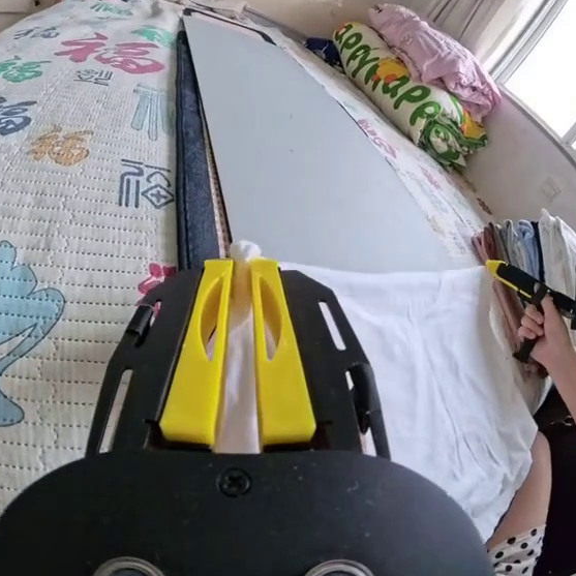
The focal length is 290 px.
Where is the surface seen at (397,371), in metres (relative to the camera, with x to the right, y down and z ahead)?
(0.162, 0.123, 0.409)

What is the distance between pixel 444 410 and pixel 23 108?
85.1 cm

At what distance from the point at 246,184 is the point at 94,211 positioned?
0.761ft

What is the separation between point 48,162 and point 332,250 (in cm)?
43.9

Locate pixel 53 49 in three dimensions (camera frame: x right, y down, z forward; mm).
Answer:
(-561, -584, 396)

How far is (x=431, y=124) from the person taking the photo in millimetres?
1556

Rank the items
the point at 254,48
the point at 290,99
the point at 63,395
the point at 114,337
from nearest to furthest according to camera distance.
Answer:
the point at 63,395, the point at 114,337, the point at 290,99, the point at 254,48

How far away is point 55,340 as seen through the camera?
0.215 metres

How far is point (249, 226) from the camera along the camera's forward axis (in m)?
0.391

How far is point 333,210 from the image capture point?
522 mm

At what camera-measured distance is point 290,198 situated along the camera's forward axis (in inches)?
18.60

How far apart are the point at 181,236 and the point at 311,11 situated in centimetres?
292.2

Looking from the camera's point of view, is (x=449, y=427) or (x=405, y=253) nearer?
(x=449, y=427)

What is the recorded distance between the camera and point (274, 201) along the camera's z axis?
0.446 metres

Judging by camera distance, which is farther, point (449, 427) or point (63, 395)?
point (449, 427)

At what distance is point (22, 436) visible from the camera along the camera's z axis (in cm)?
16.0

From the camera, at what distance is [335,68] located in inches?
78.15

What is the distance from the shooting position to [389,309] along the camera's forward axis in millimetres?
466

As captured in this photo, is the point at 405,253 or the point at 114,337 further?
the point at 405,253

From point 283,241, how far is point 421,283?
319 millimetres

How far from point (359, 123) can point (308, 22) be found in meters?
1.962

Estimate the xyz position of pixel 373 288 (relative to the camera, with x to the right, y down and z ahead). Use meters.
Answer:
(0.141, 0.002, 0.471)

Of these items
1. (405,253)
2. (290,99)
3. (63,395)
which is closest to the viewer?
(63,395)
